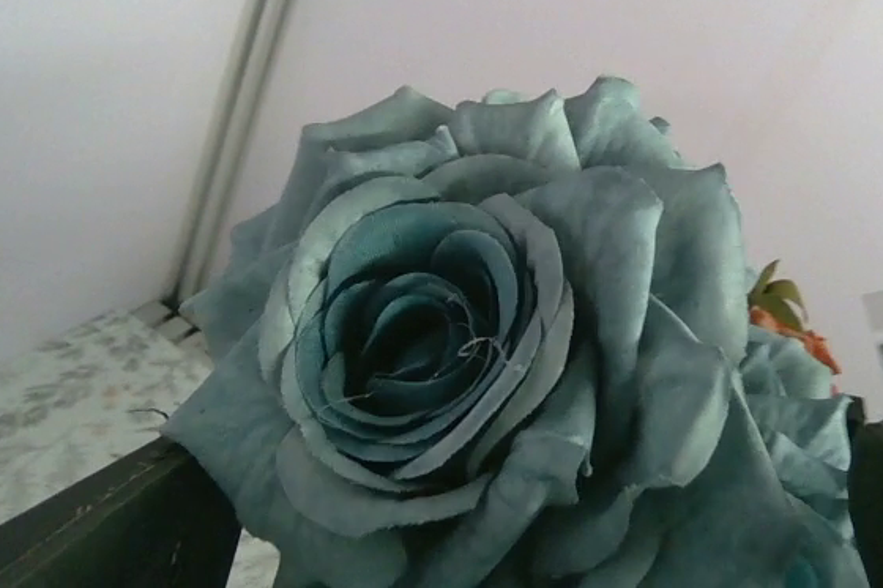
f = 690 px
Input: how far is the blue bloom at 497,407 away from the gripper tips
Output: roughly 2.6 cm
